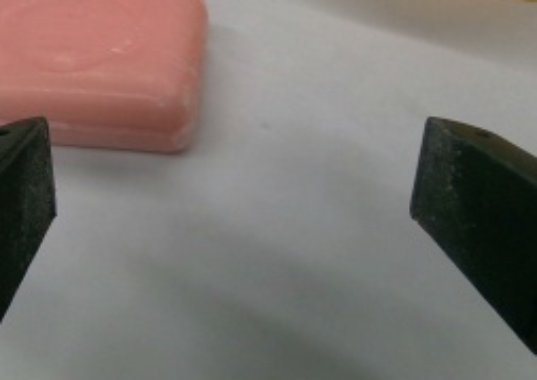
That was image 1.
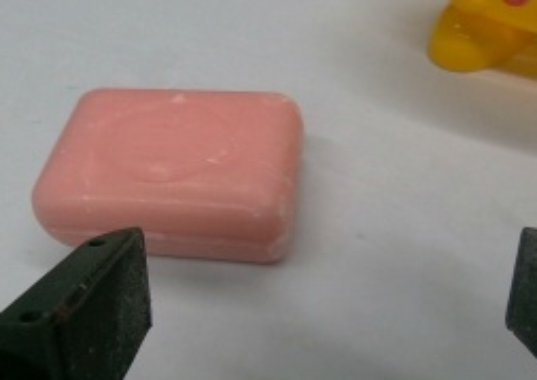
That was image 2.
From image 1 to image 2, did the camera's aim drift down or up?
Up
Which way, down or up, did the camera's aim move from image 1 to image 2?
Up
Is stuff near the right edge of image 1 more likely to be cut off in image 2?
Yes
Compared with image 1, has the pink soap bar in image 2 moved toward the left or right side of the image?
Right
